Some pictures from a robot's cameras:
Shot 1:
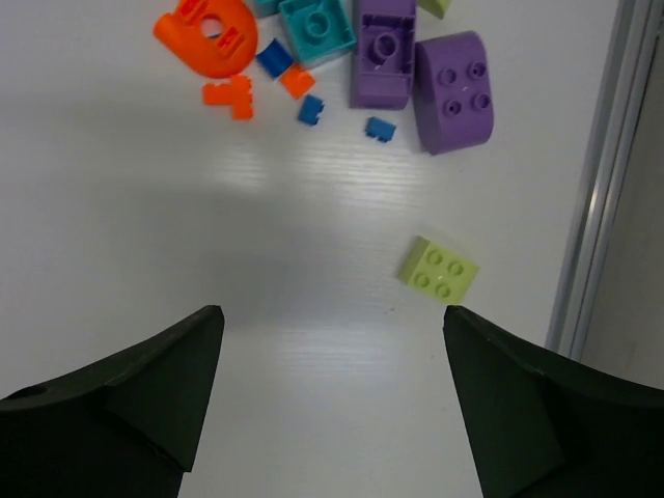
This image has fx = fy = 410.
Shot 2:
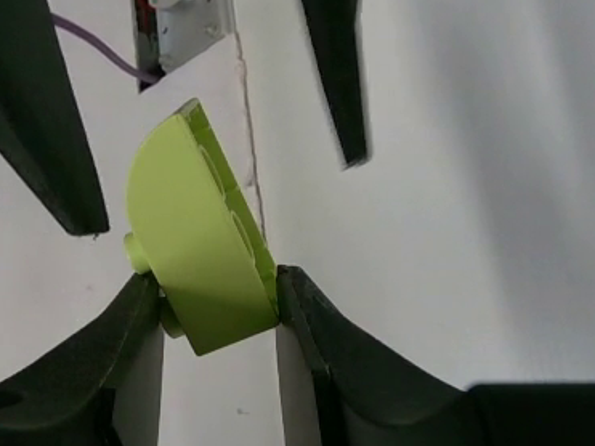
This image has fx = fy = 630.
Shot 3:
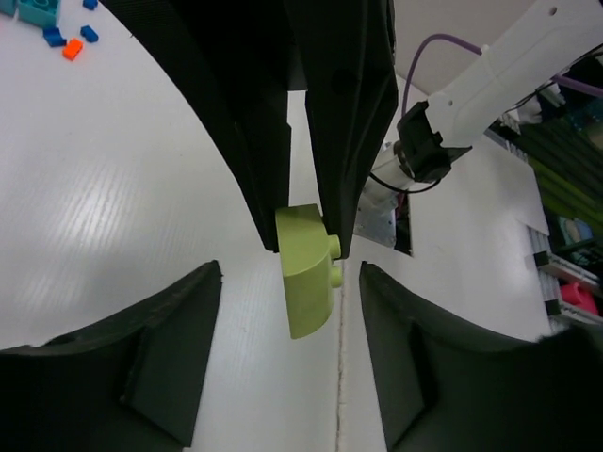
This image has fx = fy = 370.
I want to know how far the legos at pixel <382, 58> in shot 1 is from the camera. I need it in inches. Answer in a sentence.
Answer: Along the camera's viewing axis, the legos at pixel <382, 58> in shot 1 is 8.7 inches out.
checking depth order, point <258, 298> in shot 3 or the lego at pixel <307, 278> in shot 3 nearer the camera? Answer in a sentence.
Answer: Comparing point <258, 298> in shot 3 with the lego at pixel <307, 278> in shot 3, the nearer to the camera is the lego at pixel <307, 278> in shot 3.
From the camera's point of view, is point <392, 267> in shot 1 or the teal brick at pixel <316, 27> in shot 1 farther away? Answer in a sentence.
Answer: Between the teal brick at pixel <316, 27> in shot 1 and point <392, 267> in shot 1, the more distant from the lens is point <392, 267> in shot 1.
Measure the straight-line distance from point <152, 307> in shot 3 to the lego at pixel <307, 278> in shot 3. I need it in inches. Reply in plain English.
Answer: Straight-line distance, point <152, 307> in shot 3 to the lego at pixel <307, 278> in shot 3: 2.0 inches.
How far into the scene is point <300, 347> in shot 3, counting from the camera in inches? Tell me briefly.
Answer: Point <300, 347> in shot 3 sits 16.2 inches from the camera.
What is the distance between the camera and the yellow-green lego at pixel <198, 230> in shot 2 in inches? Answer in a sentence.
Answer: The yellow-green lego at pixel <198, 230> in shot 2 is at a depth of 4.9 inches.
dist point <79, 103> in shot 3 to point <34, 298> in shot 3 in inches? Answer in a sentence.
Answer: The 3D distance between point <79, 103> in shot 3 and point <34, 298> in shot 3 comes to 7.9 inches.
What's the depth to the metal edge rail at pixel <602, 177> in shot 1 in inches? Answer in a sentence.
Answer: The distance between the lens and the metal edge rail at pixel <602, 177> in shot 1 is 11.1 inches.
